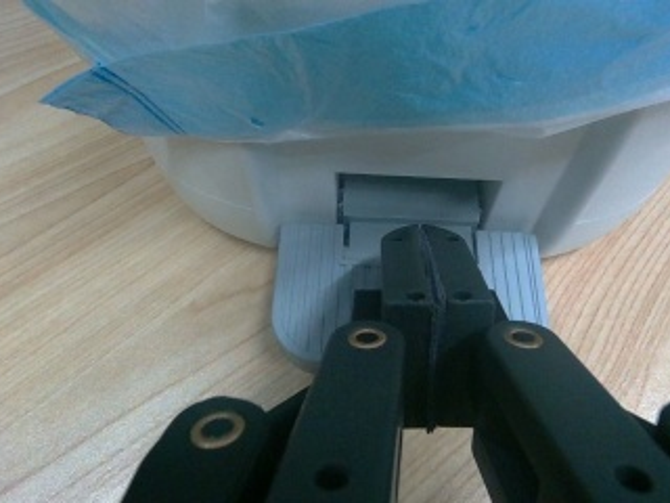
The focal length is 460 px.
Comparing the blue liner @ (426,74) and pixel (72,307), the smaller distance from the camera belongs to the blue liner @ (426,74).
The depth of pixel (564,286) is 126 mm.
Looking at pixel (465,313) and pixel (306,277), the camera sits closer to pixel (465,313).
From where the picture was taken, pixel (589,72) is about 66 mm away.
